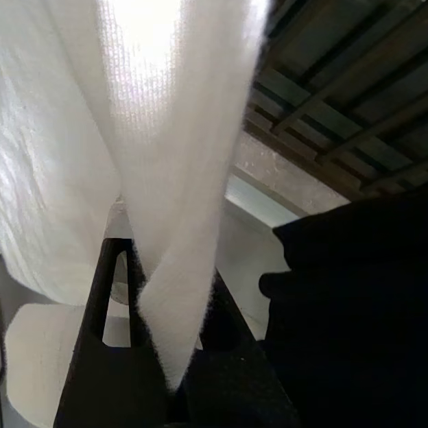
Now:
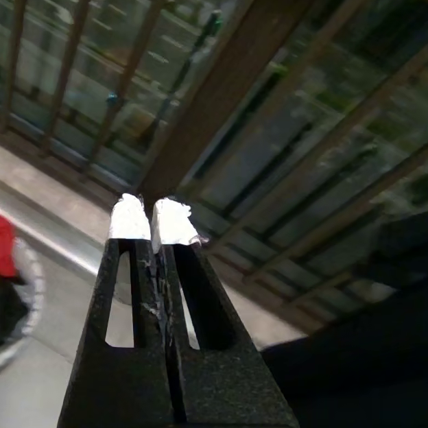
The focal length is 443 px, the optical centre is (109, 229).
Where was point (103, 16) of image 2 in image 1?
out of view
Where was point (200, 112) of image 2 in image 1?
out of view
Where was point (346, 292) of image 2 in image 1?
out of view
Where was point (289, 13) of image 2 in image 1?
out of view
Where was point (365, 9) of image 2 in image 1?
out of view
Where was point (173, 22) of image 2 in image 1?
out of view
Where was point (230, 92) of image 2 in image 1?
out of view
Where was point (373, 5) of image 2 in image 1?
out of view
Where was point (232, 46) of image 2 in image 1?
out of view
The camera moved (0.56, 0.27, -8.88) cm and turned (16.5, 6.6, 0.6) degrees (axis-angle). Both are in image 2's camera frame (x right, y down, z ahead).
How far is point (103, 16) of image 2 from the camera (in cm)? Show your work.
Match in image 1: out of view, so can't triangulate
Depth ≈ 83.4 cm
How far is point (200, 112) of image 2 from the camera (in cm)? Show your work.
Match in image 1: out of view, so can't triangulate
Depth ≈ 85.5 cm
